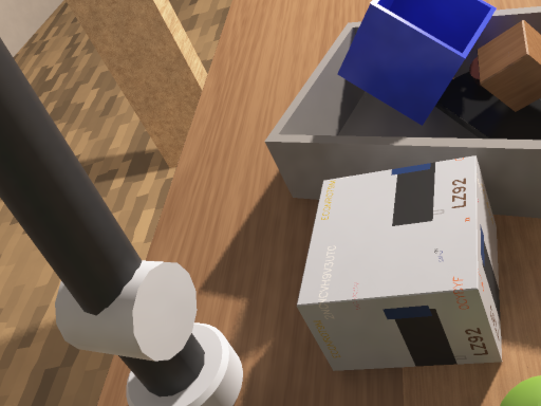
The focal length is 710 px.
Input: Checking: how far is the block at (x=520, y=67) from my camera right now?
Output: It's roughly 590mm from the lens.
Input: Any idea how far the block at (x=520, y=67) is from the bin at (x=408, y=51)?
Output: That's roughly 94mm.
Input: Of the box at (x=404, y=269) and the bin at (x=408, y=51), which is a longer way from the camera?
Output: The bin, it's more distant.
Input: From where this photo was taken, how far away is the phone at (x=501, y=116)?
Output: It's roughly 635mm from the lens.
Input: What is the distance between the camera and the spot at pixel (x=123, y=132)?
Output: Roughly 2757mm.
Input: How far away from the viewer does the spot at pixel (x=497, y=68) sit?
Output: It's 601mm away.
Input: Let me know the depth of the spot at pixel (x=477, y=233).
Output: The depth is 485mm.
